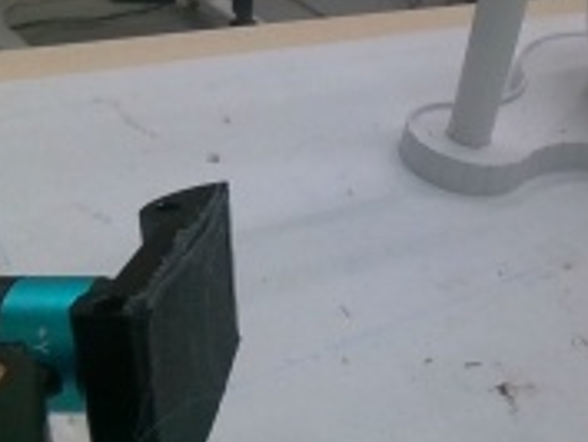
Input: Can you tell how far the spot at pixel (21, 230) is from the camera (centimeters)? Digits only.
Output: 26.2
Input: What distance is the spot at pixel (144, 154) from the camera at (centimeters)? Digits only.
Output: 30.8
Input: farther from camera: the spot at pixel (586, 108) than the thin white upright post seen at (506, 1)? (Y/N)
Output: Y
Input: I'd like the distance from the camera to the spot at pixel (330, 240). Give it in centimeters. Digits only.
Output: 27.3
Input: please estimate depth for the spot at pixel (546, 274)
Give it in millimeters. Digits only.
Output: 267
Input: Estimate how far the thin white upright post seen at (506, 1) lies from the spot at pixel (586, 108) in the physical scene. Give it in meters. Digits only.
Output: 0.107
